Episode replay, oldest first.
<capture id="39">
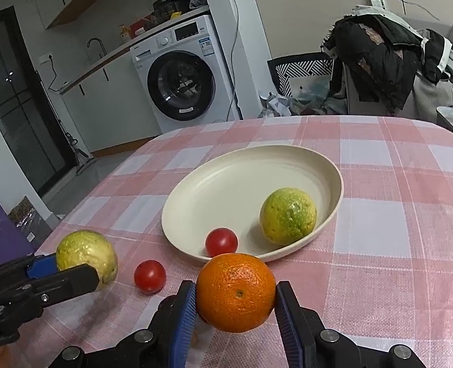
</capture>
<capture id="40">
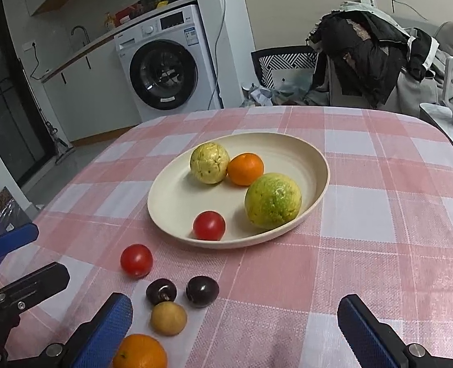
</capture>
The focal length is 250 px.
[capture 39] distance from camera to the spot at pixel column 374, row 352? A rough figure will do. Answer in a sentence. Relative to the camera, the spot at pixel column 374, row 352 sits at a depth of 59 mm.
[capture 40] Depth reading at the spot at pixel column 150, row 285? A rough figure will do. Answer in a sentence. The spot at pixel column 150, row 285 appears at a camera distance of 162 mm.
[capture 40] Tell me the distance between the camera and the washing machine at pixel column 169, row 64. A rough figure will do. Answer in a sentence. In camera coordinates, the washing machine at pixel column 169, row 64 has a depth of 1361 mm.
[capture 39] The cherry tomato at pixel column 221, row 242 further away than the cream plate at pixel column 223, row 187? No
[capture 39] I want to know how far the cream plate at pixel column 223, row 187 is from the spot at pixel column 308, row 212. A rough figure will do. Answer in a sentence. The straight-line distance between the cream plate at pixel column 223, row 187 and the spot at pixel column 308, row 212 is 130 mm.
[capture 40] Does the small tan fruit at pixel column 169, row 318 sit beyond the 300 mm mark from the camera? No
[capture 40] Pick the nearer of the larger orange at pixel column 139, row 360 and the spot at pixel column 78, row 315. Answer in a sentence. Of the larger orange at pixel column 139, row 360 and the spot at pixel column 78, row 315, the lower depth value goes to the larger orange at pixel column 139, row 360.
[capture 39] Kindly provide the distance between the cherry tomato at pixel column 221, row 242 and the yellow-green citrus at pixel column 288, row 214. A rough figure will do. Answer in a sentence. The 3D distance between the cherry tomato at pixel column 221, row 242 and the yellow-green citrus at pixel column 288, row 214 comes to 56 mm.
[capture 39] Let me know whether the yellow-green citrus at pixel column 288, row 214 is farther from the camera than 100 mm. Yes
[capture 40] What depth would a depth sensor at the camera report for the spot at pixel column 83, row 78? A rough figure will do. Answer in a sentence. The camera's distance to the spot at pixel column 83, row 78 comes out to 1538 mm.
